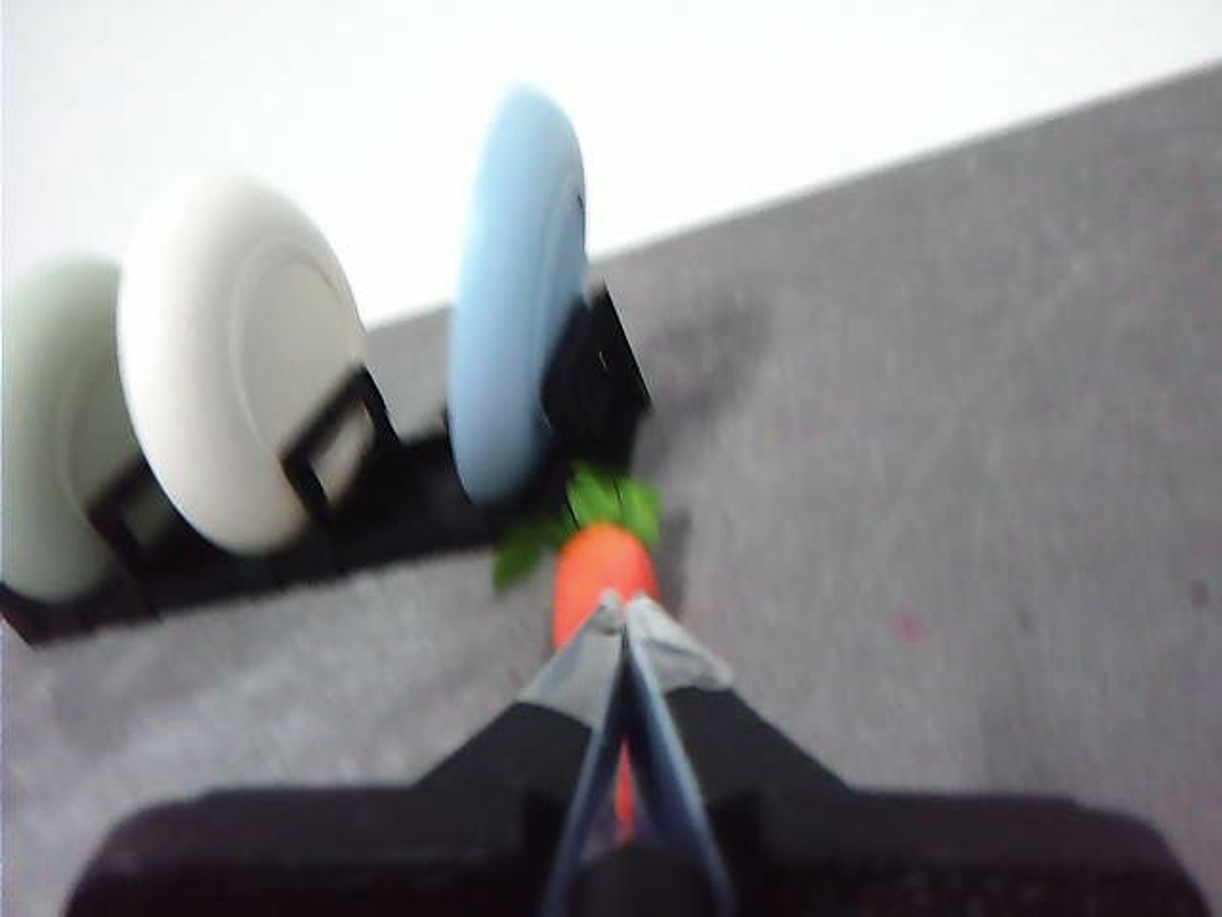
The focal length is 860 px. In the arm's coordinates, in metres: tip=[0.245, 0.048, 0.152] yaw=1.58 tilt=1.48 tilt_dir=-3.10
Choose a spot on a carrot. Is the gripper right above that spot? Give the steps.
Carrot: at (602, 564)
Spot straight below the gripper: below the image
Offset right in the image: about -0.039 m
Offset up in the image: about 0.170 m
Image right, in the arm's axes = (cos(yaw), sin(yaw)) = (cos(1.58), sin(1.58)) = (-0.009, 1.000)
Image up, in the arm's axes = (-sin(yaw), cos(yaw)) = (-1.000, -0.009)
Move = offset right * image right + offset up * image up = -0.039 * (-0.009, 1.000) + 0.170 * (-1.000, -0.009) = (-0.170, -0.041) m
Target = tip + move = (0.245, 0.048) + (-0.170, -0.041) = (0.075, 0.007) m
Distance to move = sqrt((-0.170)^2 + (-0.041)^2) = 0.175 m
Lined up (within 0.02 m)? 0.175 >= 0.02, so no
